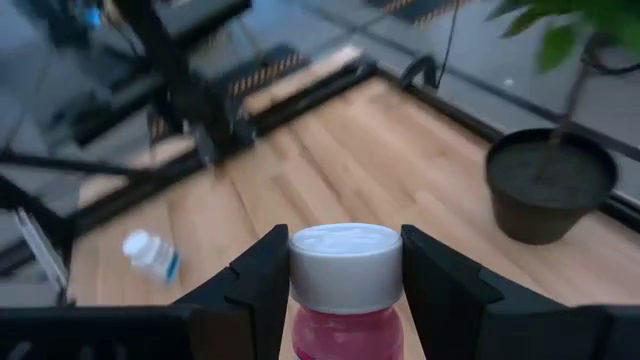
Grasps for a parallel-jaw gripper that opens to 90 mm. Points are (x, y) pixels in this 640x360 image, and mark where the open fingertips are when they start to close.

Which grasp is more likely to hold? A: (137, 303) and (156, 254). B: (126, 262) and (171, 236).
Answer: B

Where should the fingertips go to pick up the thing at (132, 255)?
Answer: [[131, 272], [167, 235]]

